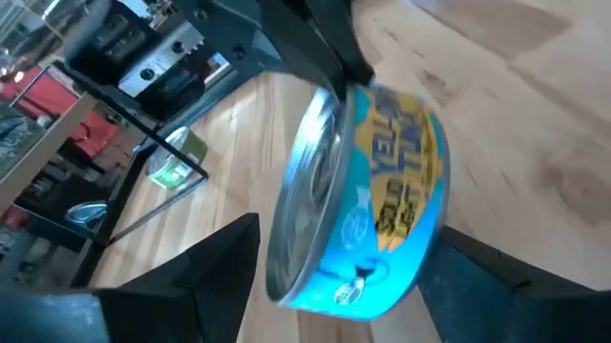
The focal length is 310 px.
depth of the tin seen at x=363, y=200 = 3.1 inches
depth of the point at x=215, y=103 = 20.8 inches
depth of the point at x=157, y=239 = 13.9 inches
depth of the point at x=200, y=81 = 6.6 inches
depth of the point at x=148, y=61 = 5.5 inches
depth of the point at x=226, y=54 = 5.5 inches
